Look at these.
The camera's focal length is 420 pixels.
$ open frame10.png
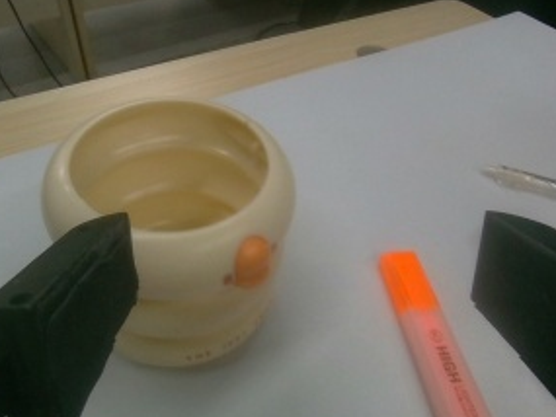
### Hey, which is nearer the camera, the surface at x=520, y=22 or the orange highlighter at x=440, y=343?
the orange highlighter at x=440, y=343

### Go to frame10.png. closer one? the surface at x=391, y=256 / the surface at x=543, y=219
the surface at x=391, y=256

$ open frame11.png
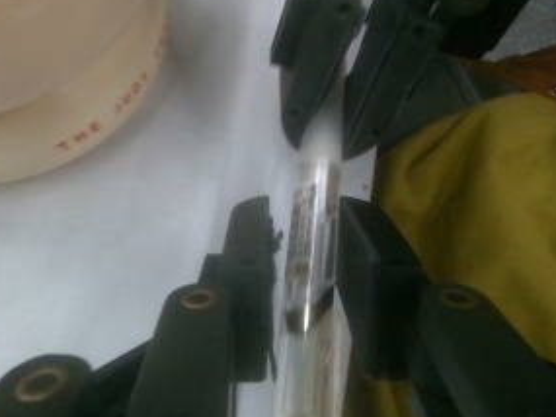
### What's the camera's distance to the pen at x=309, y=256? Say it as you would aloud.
eighty-seven millimetres

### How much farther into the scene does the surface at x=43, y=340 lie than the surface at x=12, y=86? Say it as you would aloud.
thirty-two millimetres

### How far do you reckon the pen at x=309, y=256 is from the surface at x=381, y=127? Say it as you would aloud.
forty-four millimetres

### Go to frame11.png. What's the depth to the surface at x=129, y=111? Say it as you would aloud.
one hundred seventeen millimetres

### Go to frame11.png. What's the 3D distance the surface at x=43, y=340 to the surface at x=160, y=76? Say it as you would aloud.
eighty-eight millimetres

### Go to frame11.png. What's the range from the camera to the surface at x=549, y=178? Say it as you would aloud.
two hundred thirty-eight millimetres

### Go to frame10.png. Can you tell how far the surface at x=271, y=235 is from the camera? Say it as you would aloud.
one hundred fifty-nine millimetres

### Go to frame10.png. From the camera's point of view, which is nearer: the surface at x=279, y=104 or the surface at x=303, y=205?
the surface at x=303, y=205

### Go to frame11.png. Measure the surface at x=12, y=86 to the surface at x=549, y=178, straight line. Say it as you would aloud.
two hundred fifty-six millimetres

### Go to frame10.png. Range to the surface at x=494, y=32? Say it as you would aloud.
five hundred thirty millimetres

